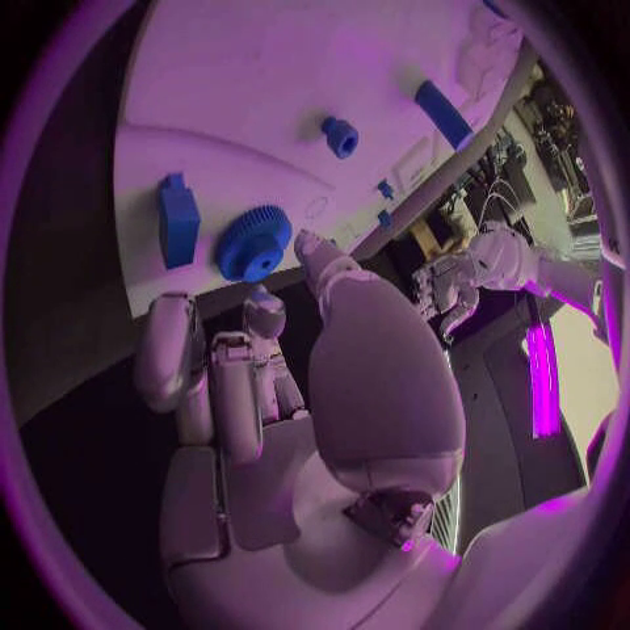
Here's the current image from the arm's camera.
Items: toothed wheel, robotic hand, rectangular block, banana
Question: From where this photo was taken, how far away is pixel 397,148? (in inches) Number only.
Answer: 5.2

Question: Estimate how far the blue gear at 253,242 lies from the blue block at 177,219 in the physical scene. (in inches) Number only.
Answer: 2.5

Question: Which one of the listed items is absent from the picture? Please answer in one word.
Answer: Banana

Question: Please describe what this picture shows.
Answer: A wide-angle view shows a robotic hand reaching toward a pale table on which several blue parts, including a toothed gear, are laid out, with another robotic hand visible to the right.

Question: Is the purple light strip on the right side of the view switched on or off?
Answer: Switched on

